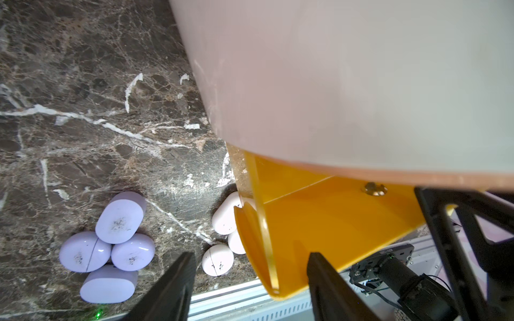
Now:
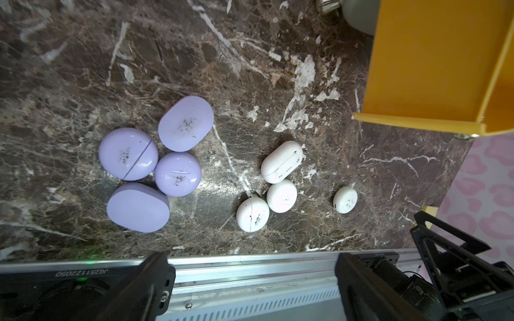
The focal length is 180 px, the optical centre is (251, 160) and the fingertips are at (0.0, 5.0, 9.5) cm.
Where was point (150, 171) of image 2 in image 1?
[107, 259]
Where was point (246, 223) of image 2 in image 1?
[211, 271]
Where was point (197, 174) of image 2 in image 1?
[150, 247]
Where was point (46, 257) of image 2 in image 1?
out of view
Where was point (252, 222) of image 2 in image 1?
[216, 269]
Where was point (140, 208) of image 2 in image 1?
[107, 289]
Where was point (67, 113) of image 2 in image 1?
[30, 236]
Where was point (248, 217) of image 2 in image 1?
[211, 266]
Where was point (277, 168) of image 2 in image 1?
[224, 223]
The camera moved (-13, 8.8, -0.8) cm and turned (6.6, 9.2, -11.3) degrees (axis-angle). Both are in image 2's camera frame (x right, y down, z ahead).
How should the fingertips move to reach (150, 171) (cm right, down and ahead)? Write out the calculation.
Same point in image 1: (107, 259)
Lens distortion: small
Corrected for the turn = (107, 259) rotated by (-6.6, -9.2, 11.3) degrees = (13, 267)
Parallax in x = 13 − 150 = -137 px
Pixels from centre = 13 − 251 = -238 px
Depth = (focal length × move right − pixels from centre × move ahead) ÷ parallax = (180 × (-13) − (-238) × (-0.8)) ÷ (-137) = (-2340 − 190.4) ÷ (-137) = -2530.4 ÷ (-137) = 18.5 cm
Right of the camera = (x − centre x) × depth ÷ focal length = (150 − 251) × 18.5 ÷ 180 = -10.4 cm
Down from the camera = (y − centre y) × depth ÷ focal length = (171 − 160) × 18.5 ÷ 180 = 1.1 cm
From the fingertips = (right, down, depth) − fingertips = (-10.4, 1.1, 18.5) − (0.0, 5.0, 9.5) = (-10.4, -3.9, 9.0) cm
If I closed now, would that point be between the fingertips? no
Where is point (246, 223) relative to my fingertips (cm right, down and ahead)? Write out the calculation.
Same point in image 1: (211, 271)
Lens distortion: small
Corrected for the turn = (211, 271) rotated by (-6.6, -9.2, 11.3) degrees = (147, 295)
Parallax in x = 147 − 246 = -99 px
Pixels from centre = 147 − 251 = -104 px
Depth = (focal length × move right − pixels from centre × move ahead) ÷ parallax = (180 × (-13) − (-104) × (-0.8)) ÷ (-99) = (-2340 − 83.2) ÷ (-99) = -2423.2 ÷ (-99) = 24.5 cm
Right of the camera ≈ -0.6 cm
Down from the camera ≈ 8.1 cm
From the fingertips = (right, down, depth) − fingertips = (-0.6, 8.1, 24.5) − (0.0, 5.0, 9.5) = (-0.6, 3.1, 15.0) cm
If I closed now, would that point be between the fingertips? no
